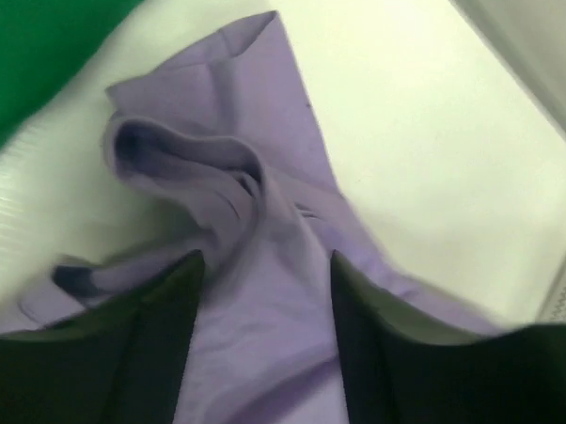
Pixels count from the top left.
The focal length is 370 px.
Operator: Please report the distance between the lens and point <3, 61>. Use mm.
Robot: 146 millimetres
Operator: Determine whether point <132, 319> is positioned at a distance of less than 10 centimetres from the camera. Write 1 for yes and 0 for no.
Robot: 1
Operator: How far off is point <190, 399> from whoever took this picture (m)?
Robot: 0.266 metres
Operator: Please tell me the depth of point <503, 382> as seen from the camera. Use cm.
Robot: 3.9 centimetres
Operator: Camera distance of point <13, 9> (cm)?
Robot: 14.4 centimetres
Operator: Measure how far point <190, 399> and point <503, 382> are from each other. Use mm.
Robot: 271 millimetres
